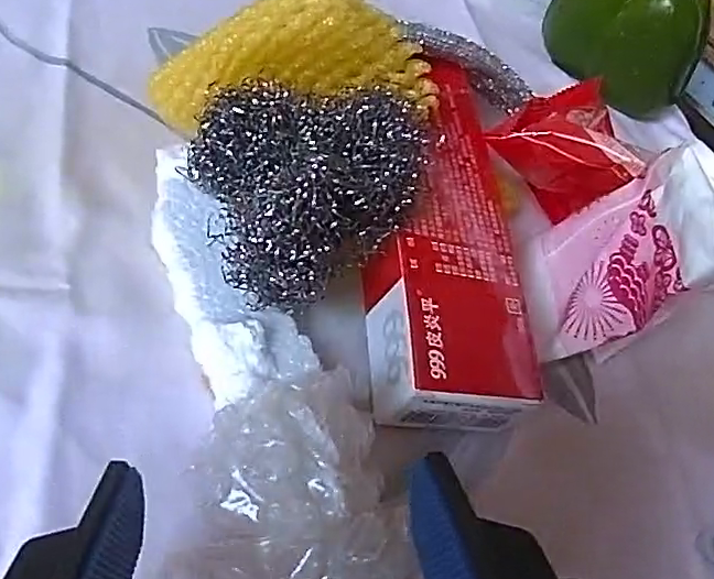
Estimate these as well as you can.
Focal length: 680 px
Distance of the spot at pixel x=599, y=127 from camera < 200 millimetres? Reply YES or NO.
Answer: NO.
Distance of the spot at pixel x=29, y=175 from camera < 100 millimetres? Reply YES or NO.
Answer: NO.
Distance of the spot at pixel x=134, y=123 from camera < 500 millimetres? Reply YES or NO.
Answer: YES.
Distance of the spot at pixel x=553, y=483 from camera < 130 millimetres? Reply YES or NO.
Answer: NO.
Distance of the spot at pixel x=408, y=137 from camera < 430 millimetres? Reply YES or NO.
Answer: YES.
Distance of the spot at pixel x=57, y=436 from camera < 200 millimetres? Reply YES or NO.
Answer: YES.
